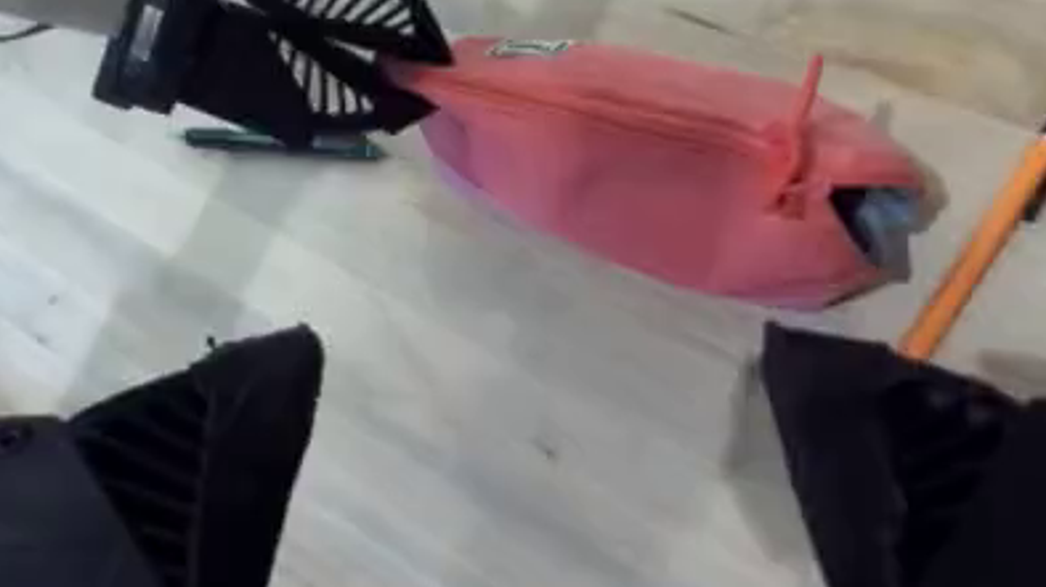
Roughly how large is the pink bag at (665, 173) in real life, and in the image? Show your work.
Actual size ≈ 20.1 cm
Edge pixels: (438, 158), (920, 191)
Size in the image = √((920 - 438)² + (191 - 158)²) = 483 px
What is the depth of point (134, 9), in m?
0.337
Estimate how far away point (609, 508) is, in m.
0.443
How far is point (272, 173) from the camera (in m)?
0.546
